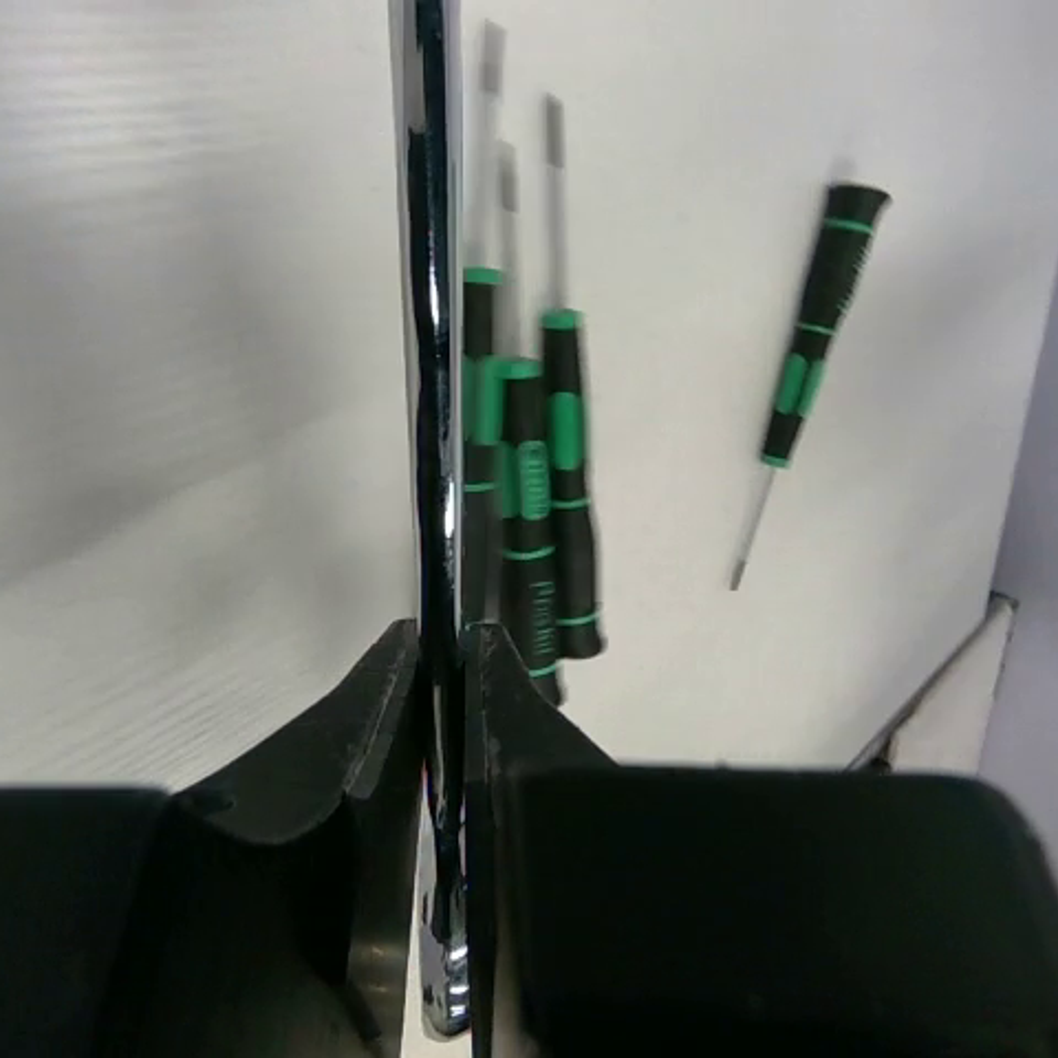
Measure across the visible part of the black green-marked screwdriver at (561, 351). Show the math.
True span ≈ 14.4 cm
Edges: (545, 102), (582, 657)
Span in pixels = sqrt((582 - 545)^2 + (657 - 102)^2) = 556 px
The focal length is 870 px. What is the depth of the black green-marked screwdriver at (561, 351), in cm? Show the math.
Depth = focal length * true span / span in pixels = 870 * 14.4 / 556 = 22.5 cm
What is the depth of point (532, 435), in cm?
21.6
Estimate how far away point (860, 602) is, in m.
0.425
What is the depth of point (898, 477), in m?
0.408
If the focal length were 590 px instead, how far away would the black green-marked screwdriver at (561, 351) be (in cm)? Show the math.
Depth = focal length * true span / span in pixels = 590 * 14.4 / 556 = 15.3 cm
